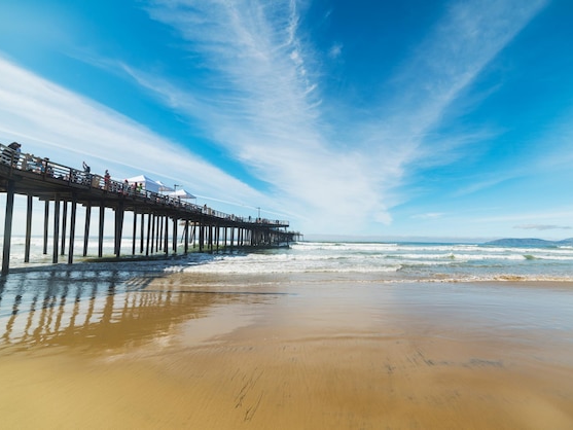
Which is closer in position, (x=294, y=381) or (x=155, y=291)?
(x=294, y=381)

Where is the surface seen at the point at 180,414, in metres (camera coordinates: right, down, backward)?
(-1.03, 1.96, -2.86)

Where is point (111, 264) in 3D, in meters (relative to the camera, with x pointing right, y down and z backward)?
(-11.31, 3.27, -19.11)

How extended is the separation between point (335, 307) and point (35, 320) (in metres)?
6.97

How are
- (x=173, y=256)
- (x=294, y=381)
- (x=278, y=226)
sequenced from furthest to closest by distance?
(x=278, y=226) > (x=173, y=256) > (x=294, y=381)

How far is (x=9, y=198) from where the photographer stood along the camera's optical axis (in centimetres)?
1424

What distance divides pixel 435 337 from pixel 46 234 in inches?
1245

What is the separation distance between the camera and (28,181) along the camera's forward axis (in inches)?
622

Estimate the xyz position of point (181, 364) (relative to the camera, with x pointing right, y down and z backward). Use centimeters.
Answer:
(-147, 212, -412)

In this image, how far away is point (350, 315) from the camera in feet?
22.8

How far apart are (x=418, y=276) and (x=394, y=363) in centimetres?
1307

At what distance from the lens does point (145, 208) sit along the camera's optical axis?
2792 centimetres

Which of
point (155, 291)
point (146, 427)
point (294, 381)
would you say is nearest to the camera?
point (146, 427)

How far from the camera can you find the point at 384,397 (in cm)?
314

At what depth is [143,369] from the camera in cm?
396

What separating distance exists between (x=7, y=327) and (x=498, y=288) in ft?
51.2

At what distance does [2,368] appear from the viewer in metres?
3.99

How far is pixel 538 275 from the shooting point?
55.7ft

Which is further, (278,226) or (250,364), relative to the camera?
(278,226)

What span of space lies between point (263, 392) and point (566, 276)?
71.8 ft

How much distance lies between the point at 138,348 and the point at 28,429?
2.19m

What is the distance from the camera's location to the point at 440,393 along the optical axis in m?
3.23
